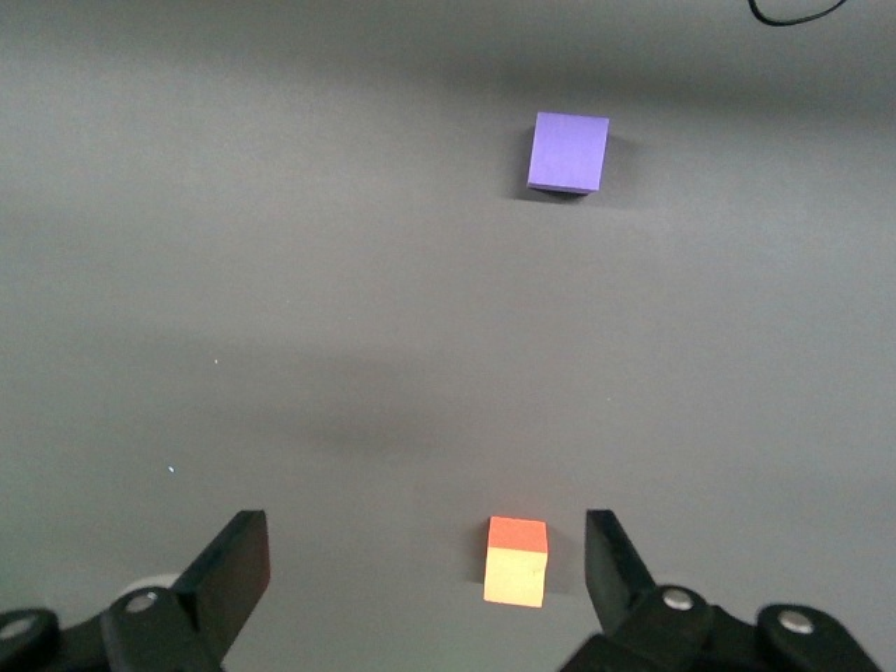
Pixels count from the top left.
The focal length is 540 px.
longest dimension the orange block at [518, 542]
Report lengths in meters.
0.083 m
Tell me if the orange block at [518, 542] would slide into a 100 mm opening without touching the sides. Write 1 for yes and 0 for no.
1
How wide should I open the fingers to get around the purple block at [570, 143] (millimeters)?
60 mm
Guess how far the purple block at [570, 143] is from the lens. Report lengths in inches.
18.4 in
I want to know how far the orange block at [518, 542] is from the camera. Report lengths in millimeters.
557 mm
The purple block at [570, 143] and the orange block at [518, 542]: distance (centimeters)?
39.1 cm
